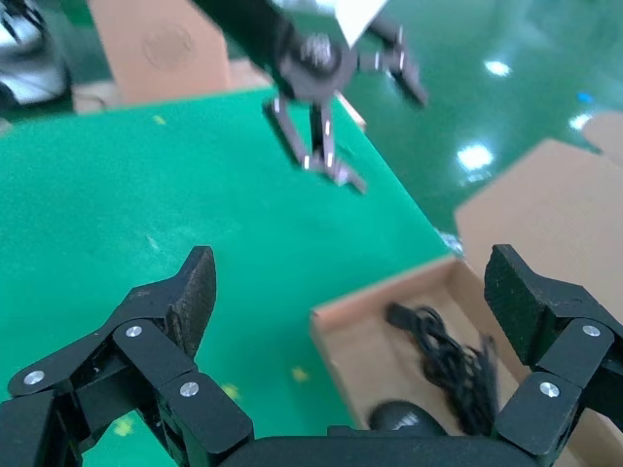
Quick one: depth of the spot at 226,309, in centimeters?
45.6 cm
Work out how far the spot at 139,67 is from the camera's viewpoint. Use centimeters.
129.0 cm
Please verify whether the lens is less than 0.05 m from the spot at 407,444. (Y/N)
N
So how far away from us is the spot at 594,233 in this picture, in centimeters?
37.0 cm
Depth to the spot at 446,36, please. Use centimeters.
178.7 cm
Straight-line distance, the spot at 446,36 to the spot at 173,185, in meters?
1.625 m
